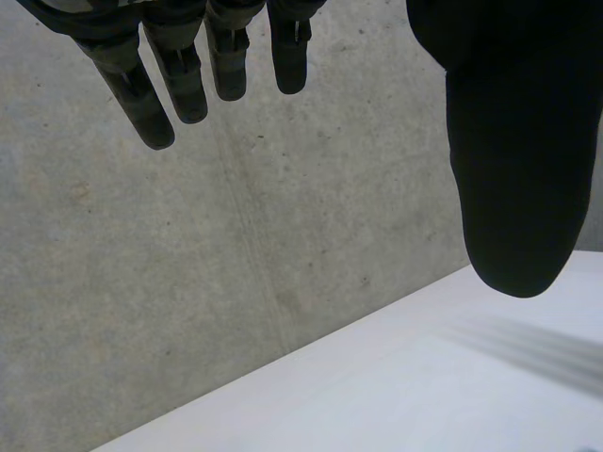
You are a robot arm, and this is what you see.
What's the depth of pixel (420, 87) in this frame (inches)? Looks like 34.1 inches.
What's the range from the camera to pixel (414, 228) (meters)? 0.862 meters from the camera.
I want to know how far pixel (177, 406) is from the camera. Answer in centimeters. The camera is 65.6 centimeters from pixel (177, 406).
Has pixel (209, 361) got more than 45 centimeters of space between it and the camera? yes
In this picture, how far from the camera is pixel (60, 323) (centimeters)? I'd say 58.7 centimeters.
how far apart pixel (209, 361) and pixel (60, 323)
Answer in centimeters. I'd say 25.3 centimeters.
